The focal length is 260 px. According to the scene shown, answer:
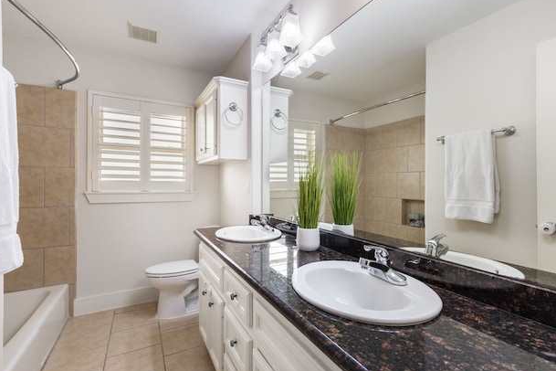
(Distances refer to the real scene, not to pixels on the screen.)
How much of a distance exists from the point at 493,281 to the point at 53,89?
331 cm

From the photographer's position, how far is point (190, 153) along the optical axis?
2.95m

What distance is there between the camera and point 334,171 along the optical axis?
1.43 m

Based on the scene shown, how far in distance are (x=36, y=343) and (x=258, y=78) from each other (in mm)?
2455

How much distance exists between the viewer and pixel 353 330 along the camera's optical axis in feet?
2.23

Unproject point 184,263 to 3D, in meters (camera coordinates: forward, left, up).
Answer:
(2.57, 0.91, -0.76)

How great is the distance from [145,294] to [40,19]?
8.41 ft

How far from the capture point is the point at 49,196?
2351 mm

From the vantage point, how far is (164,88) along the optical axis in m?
2.83

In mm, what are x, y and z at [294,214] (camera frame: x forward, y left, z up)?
(1718, -108, -188)

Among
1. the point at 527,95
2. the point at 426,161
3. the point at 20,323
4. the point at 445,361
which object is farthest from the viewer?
the point at 20,323

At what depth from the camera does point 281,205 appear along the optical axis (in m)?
2.08

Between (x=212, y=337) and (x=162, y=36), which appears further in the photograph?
(x=162, y=36)

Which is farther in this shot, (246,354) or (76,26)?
(76,26)

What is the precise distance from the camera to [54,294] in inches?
86.5

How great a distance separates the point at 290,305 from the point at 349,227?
73 centimetres

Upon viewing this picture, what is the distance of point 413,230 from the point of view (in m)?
1.11

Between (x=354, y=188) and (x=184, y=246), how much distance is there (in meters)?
2.23

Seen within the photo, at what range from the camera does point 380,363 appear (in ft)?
1.81

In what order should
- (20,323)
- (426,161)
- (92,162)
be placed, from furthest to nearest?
(92,162) → (20,323) → (426,161)

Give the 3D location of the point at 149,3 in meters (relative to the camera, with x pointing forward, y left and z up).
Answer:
(1.88, 0.93, 1.31)

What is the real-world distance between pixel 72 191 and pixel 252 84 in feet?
6.29

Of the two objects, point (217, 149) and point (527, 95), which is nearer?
point (527, 95)
